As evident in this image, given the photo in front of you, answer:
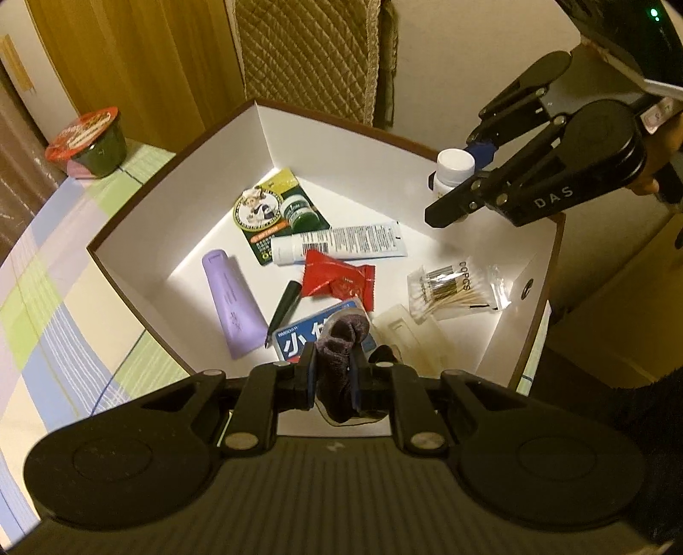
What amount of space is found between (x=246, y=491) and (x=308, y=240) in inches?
11.16

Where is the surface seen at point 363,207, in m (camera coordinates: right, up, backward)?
(0.033, 0.076, -0.367)

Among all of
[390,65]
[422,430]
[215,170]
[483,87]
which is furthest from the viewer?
[390,65]

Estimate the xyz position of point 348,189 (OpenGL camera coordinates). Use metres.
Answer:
(0.014, 0.096, -0.361)

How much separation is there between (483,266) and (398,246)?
0.095 m

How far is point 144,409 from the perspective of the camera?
0.062 meters

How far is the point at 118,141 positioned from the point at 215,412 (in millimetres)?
569

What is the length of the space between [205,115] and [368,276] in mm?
804

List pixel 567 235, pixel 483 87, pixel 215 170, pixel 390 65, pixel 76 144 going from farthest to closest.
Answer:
pixel 567 235 → pixel 390 65 → pixel 483 87 → pixel 76 144 → pixel 215 170

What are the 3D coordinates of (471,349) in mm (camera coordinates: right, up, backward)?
(128, -73, -275)

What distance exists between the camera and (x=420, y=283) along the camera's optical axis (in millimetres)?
280

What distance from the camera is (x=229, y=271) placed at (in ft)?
1.026

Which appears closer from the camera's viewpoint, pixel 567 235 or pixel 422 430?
pixel 422 430

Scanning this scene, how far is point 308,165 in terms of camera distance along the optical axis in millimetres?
366

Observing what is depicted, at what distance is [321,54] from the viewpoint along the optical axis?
1.970 feet

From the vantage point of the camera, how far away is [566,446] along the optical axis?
4.7 cm

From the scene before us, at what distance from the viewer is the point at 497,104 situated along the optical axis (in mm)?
178

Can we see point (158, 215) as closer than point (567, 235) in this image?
Yes

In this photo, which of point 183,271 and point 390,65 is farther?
point 390,65

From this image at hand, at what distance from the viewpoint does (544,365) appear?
96.6cm

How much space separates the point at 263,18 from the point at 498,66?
555 mm

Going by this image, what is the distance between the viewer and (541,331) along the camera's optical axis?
0.279 meters

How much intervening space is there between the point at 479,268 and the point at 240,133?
0.294m
